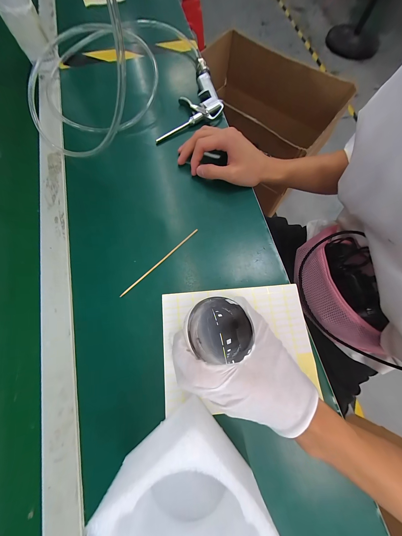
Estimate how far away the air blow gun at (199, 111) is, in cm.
37.6
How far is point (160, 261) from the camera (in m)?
0.29
